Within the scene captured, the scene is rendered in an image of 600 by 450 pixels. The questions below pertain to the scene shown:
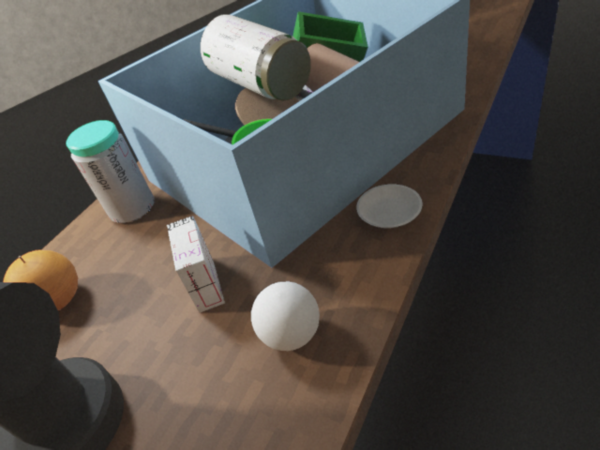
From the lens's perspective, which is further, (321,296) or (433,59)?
(433,59)

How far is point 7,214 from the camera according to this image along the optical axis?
8.217 ft

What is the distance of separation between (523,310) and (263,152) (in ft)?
4.38

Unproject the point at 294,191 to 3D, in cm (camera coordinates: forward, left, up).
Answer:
(54.3, 0.6, 3.8)

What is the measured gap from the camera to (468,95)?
76.1cm

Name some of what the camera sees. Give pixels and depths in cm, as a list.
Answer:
- box (195, 264): 49.5 cm
- jar (111, 171): 62.3 cm

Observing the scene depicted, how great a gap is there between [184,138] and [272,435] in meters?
0.32

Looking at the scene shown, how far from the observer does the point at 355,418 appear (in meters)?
0.42

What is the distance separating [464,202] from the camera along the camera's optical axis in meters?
1.94

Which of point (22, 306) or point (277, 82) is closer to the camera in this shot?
point (22, 306)

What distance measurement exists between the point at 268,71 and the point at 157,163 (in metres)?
0.20

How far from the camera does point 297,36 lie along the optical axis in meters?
0.71

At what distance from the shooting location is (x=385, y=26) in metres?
0.74

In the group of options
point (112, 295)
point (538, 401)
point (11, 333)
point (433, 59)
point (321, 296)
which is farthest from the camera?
point (538, 401)

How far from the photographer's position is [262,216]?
52.3cm

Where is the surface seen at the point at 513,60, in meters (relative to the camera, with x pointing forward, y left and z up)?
(1.804, -0.800, 0.617)

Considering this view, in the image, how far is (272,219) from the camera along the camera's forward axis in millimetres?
536

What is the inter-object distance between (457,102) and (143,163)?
0.47 metres
